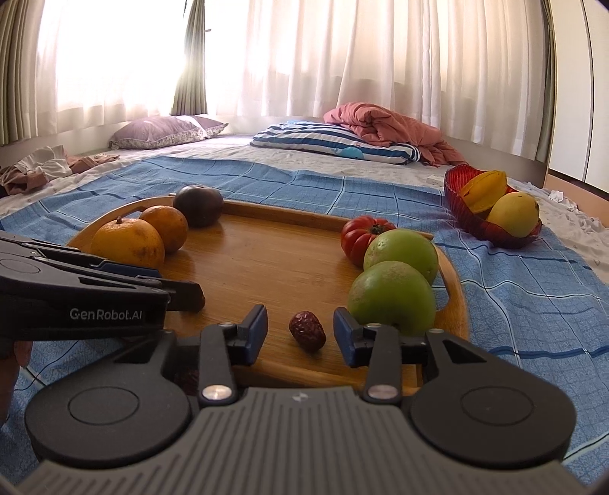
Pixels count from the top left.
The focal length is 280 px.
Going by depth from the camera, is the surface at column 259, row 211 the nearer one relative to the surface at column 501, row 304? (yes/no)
No

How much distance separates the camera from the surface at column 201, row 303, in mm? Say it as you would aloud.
One hundred ninety-eight millimetres

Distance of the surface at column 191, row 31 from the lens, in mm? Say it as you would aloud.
One thousand three hundred six millimetres

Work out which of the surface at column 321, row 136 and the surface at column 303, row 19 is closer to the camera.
The surface at column 321, row 136

